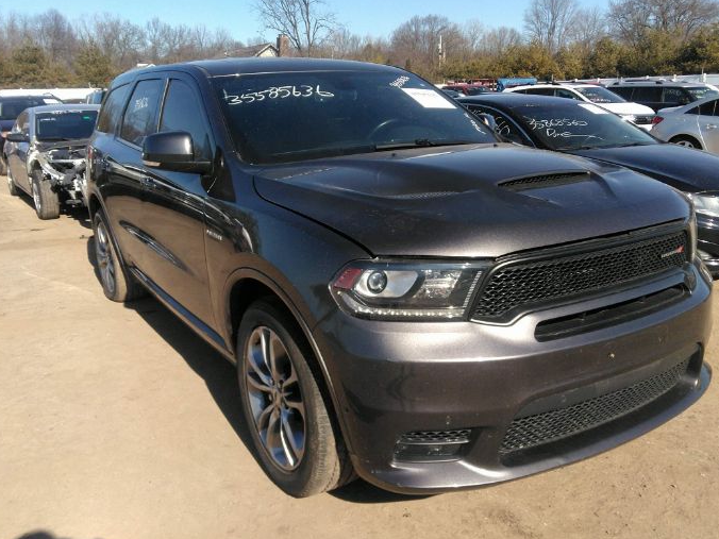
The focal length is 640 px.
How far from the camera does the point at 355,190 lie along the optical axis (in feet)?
8.11

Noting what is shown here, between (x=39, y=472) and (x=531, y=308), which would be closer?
(x=531, y=308)

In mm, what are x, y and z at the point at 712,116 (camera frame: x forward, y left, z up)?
(11177, -6172, 2684)

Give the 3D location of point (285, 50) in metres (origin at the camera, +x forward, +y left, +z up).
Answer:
(22.78, 2.67, 7.91)

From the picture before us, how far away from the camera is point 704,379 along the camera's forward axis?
2788mm

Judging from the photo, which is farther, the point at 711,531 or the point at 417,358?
the point at 711,531

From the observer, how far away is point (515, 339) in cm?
211

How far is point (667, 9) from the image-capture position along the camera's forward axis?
60433mm

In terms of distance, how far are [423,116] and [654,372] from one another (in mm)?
1902

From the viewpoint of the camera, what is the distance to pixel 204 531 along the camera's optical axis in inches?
103

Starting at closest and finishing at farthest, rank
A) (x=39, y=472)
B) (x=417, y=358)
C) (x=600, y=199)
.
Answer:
1. (x=417, y=358)
2. (x=600, y=199)
3. (x=39, y=472)

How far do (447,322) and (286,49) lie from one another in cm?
2352

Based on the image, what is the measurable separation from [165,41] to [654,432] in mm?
62537

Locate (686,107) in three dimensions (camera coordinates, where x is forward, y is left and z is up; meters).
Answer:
(11.58, -5.93, 2.94)

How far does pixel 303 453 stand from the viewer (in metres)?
2.54

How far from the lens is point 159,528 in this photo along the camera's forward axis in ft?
8.67

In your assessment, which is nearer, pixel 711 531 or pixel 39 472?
pixel 711 531

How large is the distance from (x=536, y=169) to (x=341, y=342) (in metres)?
1.19

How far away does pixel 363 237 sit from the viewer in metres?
2.19

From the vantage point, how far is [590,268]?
232 centimetres

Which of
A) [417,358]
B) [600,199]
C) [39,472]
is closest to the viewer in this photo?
[417,358]

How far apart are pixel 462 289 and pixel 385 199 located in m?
0.48

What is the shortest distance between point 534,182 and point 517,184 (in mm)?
96
